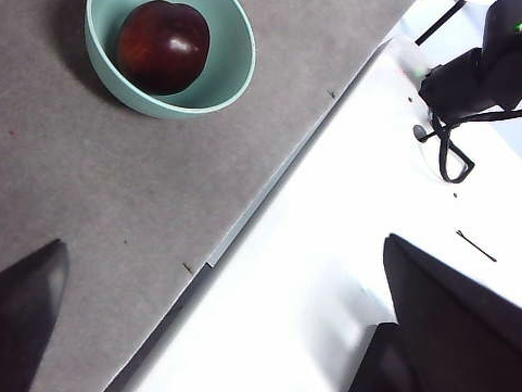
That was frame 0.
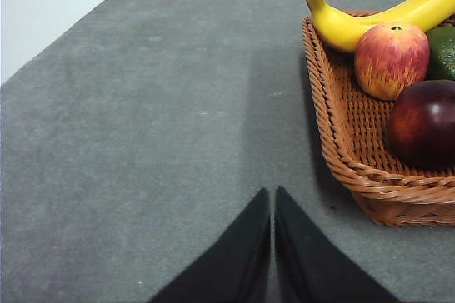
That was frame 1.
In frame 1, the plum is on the right.
